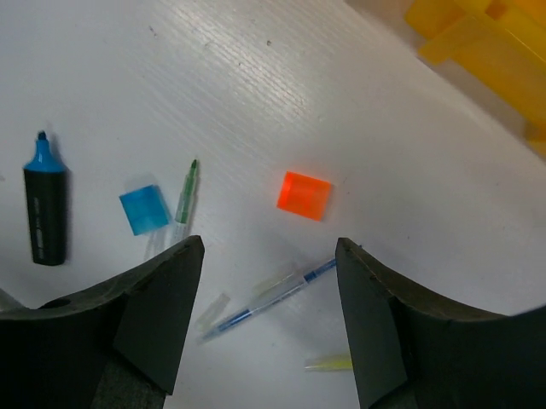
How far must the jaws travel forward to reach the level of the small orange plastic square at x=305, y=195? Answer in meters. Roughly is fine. Approx. 0.07 m
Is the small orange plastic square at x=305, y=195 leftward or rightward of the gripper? Right
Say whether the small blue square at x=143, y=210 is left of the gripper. Yep
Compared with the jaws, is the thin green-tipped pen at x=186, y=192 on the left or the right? Left
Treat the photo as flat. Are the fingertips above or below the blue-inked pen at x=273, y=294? Above
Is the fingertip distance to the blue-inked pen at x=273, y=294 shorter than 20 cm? Yep
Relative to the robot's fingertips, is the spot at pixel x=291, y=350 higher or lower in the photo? Lower
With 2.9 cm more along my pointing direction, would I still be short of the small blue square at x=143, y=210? Yep
